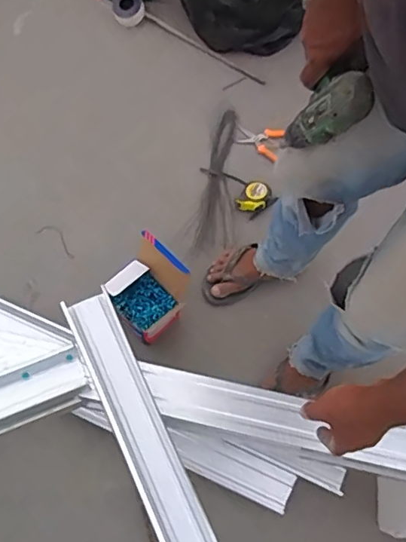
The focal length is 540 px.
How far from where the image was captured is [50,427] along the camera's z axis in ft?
3.218

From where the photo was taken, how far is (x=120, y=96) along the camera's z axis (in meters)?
1.493

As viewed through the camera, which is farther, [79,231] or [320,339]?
[79,231]

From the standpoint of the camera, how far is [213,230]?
1.297 metres

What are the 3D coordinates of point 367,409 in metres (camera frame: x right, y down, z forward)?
(0.172, 0.145, 0.562)

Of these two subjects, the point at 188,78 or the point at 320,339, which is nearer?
the point at 320,339

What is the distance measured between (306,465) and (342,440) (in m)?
0.428

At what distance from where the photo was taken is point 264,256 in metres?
1.179

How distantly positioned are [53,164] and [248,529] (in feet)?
3.277

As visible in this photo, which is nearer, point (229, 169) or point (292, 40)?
point (229, 169)

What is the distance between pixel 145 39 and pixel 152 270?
0.772 m

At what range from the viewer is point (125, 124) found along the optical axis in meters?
1.459

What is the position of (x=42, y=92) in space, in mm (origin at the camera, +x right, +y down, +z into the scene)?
(-442, -490, 1482)

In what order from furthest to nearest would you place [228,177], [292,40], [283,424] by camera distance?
1. [292,40]
2. [228,177]
3. [283,424]

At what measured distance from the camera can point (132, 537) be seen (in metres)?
0.989

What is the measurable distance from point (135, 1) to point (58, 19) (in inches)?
9.43

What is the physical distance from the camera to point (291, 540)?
1.100 meters

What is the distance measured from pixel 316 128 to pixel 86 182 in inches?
33.09

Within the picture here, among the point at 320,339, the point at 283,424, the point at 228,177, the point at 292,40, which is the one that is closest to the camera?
the point at 283,424

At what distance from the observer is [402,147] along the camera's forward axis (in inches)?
26.97

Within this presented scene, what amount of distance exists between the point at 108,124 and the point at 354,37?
0.969 meters

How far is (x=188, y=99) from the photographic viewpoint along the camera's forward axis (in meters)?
1.464

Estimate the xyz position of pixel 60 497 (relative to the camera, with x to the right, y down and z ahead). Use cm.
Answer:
(-26.4, 42.0, 97.2)
